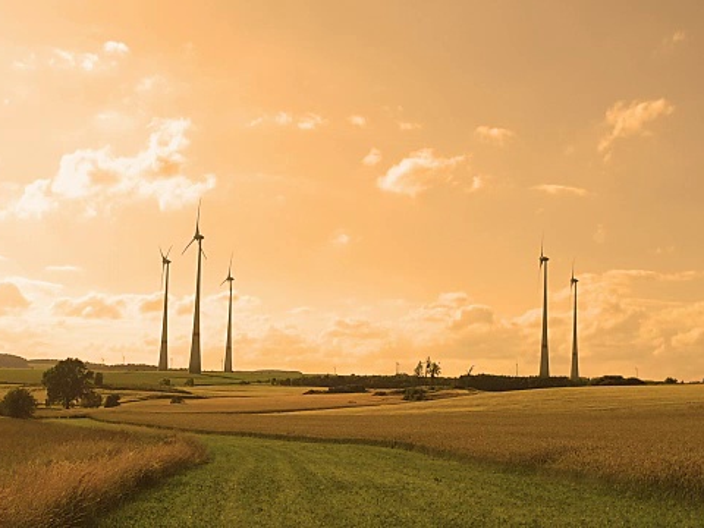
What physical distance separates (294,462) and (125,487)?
1257 centimetres

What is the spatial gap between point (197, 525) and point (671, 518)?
42.8 feet

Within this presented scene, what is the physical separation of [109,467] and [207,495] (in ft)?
10.8

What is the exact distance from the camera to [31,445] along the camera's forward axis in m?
44.8

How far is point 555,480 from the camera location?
105 ft

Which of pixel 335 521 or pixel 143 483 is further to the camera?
pixel 143 483

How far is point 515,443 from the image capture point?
40.9 m

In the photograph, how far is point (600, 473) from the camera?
30737mm

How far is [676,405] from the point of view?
2701 inches

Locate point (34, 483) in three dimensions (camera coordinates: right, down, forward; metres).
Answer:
(-8.18, 5.66, 22.33)

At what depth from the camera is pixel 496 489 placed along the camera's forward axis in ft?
95.2

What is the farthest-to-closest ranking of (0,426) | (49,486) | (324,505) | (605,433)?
1. (0,426)
2. (605,433)
3. (324,505)
4. (49,486)

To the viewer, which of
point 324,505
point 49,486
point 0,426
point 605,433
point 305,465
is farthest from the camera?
point 0,426

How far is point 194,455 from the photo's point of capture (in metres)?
40.1

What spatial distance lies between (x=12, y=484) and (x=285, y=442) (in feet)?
109

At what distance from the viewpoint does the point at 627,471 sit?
29.6 meters

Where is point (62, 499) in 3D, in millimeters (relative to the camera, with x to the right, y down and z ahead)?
(-6951, 5654, 20770)

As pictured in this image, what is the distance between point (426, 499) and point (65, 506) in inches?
430

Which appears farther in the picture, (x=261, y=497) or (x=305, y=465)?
(x=305, y=465)

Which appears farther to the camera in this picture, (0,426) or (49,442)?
(0,426)

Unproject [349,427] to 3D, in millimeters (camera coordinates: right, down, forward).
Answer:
(-151, 12017, 62851)

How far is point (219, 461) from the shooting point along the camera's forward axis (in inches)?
1574

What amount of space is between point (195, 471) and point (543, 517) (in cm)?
1666
